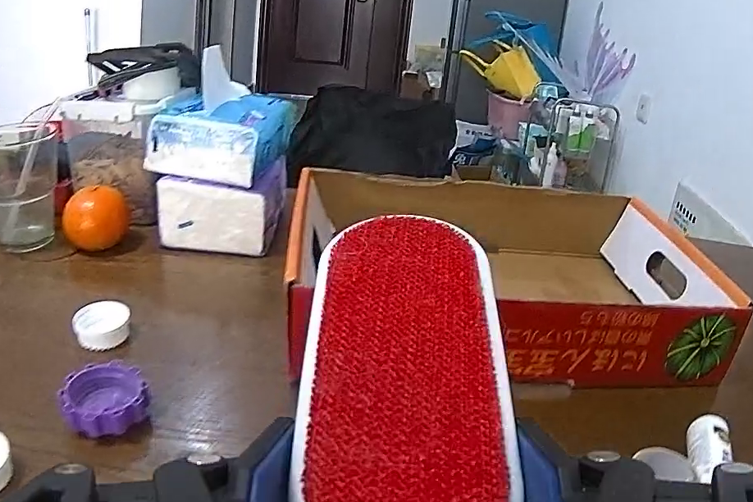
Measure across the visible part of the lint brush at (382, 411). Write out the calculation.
Physical span ≈ 5.0 cm
Edge pixels: (297, 402), (515, 425)
Apparent span = √((515 - 297)² + (425 - 402)²) = 219 px
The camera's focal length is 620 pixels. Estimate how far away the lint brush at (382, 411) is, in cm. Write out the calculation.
Distance = focal length · physical span / apparent span = 620 · 5.0 / 219 = 14.2 cm
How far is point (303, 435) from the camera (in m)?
0.130
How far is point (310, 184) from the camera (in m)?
0.515
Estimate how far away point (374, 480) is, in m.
0.122
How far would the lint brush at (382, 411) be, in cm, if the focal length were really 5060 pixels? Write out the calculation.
Distance = focal length · physical span / apparent span = 5060 · 5.0 / 219 = 115.5 cm
